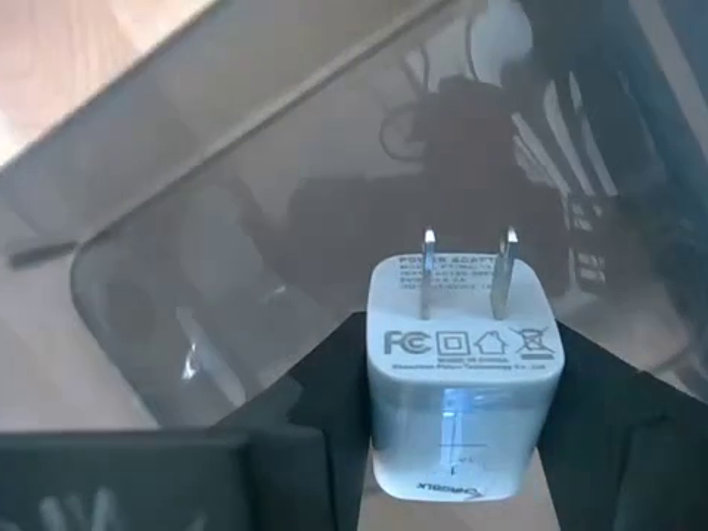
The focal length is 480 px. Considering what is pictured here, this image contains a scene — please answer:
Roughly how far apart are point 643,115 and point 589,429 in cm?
10.5

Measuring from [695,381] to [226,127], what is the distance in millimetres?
173

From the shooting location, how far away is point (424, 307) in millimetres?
81

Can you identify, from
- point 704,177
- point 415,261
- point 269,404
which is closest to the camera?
point 269,404

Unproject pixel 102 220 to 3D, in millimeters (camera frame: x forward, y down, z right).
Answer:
(164, -15, -83)

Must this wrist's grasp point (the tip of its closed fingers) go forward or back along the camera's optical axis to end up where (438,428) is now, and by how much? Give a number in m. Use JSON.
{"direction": "back", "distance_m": 0.031}

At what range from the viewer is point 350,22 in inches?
5.60

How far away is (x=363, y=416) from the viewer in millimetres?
89

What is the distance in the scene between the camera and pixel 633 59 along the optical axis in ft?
0.420

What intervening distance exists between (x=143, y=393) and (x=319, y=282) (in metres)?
0.073

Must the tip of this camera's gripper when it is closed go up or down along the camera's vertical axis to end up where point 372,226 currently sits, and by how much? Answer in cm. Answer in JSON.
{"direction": "up", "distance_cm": 3.0}

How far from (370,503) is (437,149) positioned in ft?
0.412

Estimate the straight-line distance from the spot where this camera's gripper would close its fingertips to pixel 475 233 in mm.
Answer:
52

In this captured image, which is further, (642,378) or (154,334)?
(154,334)

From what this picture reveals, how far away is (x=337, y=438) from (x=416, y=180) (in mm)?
95

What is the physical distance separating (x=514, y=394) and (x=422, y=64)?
0.342 feet

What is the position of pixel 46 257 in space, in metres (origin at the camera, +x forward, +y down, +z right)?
(0.168, -0.003, -0.102)

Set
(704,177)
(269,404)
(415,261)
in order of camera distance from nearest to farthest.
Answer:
(269,404) < (415,261) < (704,177)

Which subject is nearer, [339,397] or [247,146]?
[339,397]

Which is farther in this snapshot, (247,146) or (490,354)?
(247,146)

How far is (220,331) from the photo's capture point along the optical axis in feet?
0.539

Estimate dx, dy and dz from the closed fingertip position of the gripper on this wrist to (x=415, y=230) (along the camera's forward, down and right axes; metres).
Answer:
(0.041, -0.029, 0.000)

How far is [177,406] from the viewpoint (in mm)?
172

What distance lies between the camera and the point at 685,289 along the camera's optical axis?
0.141 metres

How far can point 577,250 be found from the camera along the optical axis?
14.6 centimetres

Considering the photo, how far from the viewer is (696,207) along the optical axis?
0.134 meters

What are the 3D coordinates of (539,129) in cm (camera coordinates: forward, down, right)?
(13.8, -4.1, 5.5)
